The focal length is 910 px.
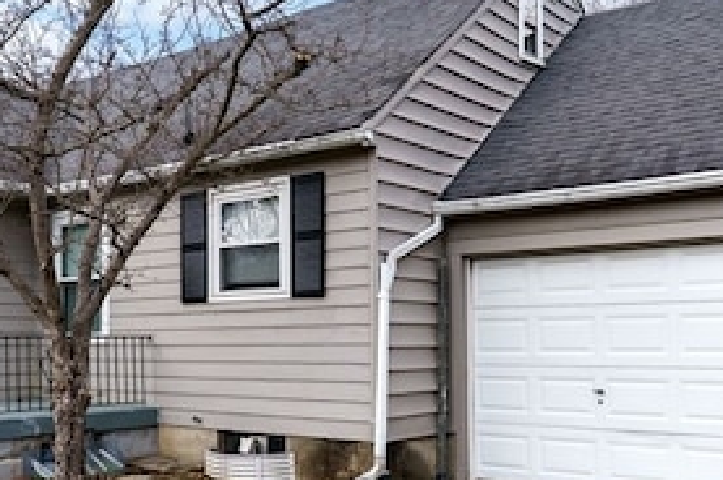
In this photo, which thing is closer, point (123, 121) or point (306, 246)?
point (123, 121)

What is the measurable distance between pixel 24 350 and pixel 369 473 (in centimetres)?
485

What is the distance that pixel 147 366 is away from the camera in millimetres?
9574

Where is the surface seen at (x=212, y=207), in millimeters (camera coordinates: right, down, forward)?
(-1499, -314, 9091)

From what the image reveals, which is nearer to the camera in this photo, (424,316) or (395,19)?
(424,316)

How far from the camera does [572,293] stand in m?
8.22

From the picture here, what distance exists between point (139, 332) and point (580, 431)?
4677mm

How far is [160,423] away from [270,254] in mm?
2250

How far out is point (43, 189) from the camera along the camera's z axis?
637 centimetres

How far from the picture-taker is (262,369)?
28.4 feet

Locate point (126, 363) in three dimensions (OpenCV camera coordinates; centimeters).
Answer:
(-258, 136, 976)

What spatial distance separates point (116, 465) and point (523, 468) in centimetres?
386

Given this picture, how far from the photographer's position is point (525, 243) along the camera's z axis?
8.41 metres

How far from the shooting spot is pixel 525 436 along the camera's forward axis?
8422mm

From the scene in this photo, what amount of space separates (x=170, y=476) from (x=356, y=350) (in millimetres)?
2098

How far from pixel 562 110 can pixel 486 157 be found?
101cm

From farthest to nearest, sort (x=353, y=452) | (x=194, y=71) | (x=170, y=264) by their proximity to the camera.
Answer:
(x=170, y=264) → (x=353, y=452) → (x=194, y=71)

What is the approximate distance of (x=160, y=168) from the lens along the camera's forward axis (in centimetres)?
839

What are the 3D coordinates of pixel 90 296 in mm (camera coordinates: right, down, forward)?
(-1960, 408, 6447)

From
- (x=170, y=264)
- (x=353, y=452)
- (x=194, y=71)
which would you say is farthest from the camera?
(x=170, y=264)

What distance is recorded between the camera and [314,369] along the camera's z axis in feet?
27.1

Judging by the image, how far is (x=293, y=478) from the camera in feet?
26.6

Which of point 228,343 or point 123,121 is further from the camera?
point 228,343
